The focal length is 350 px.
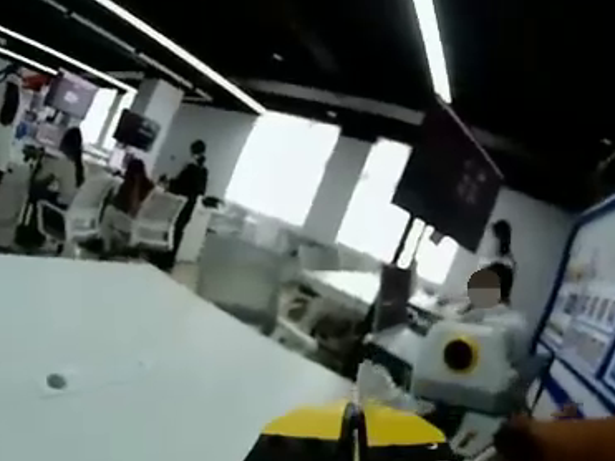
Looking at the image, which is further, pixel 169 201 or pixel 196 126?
pixel 196 126

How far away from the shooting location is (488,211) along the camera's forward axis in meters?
1.258

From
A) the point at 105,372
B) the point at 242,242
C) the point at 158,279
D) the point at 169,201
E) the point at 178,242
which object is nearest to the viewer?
the point at 105,372

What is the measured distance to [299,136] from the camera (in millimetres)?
5472

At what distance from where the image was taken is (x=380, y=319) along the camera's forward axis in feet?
3.547

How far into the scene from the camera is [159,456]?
0.411m

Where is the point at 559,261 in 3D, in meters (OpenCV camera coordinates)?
(3.125, 0.373, 3.557)

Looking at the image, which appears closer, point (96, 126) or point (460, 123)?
point (460, 123)

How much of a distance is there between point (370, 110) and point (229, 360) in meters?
3.911

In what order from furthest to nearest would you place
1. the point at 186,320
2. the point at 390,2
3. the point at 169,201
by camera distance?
1. the point at 169,201
2. the point at 390,2
3. the point at 186,320

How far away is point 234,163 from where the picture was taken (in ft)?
18.529

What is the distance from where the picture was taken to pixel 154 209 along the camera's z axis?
2905mm

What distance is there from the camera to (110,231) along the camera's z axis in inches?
117.34

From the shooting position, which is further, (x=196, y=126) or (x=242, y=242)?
(x=196, y=126)

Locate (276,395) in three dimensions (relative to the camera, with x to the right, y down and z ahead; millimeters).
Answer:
(-80, 369, 729)

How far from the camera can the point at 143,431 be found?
446 millimetres

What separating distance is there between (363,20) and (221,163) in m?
3.716

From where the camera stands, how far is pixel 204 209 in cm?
438.2

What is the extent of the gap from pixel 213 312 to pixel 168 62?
17.168 feet

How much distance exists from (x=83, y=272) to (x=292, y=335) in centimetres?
107.2

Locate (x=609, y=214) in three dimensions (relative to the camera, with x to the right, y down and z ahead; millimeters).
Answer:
(2977, -186, 2542)

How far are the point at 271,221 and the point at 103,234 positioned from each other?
277.4cm

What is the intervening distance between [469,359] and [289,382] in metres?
0.692
